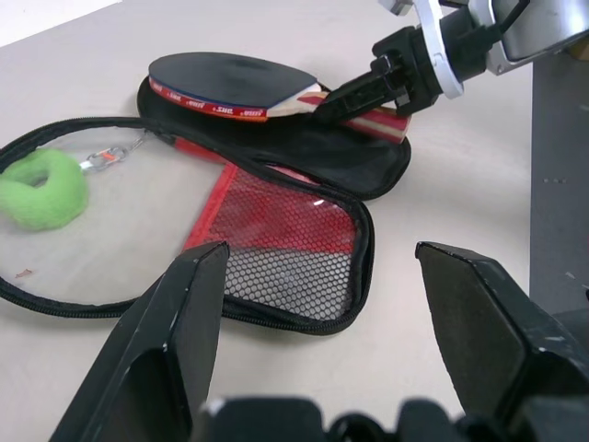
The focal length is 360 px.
<question>How far does the spot at [42, 216] lie from the point of view of this shot?</question>
<answer>24.7 centimeters</answer>
<question>I need to know if the spot at [127, 202] is closer than 20 centimeters to the camera.</question>
<answer>nope</answer>
<question>What's the depth to the spot at [387, 55]?</question>
<answer>26.9 centimeters</answer>
<question>For the log: distance between the spot at [206, 138] and the spot at [127, 202]?</question>
<answer>8.2 centimeters</answer>
<question>Range to the spot at [206, 138]?</question>
<answer>30.2 centimeters</answer>
<question>How far is the spot at [387, 55] located from the spot at [412, 94]?</question>
<answer>3.5 centimeters</answer>
<question>Can you estimate how far the spot at [425, 91] is from the spot at [387, 38]?</question>
<answer>4.9 centimeters</answer>
<question>Report the depth value at the spot at [387, 38].</question>
<answer>27.1 centimeters</answer>
